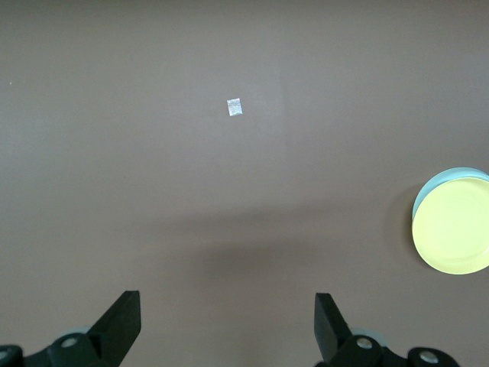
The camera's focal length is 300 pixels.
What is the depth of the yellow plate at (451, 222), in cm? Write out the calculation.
Physical size ≈ 18.3 cm
Edges: (450, 180), (450, 273)
Apparent size = 273 − 180 = 93 px
Distance from the camera = focal length × physical size / apparent size = 300 × 18.3 / 93 = 59.0 cm
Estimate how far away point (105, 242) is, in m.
0.59
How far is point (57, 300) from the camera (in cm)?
60.8
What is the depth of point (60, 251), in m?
0.59
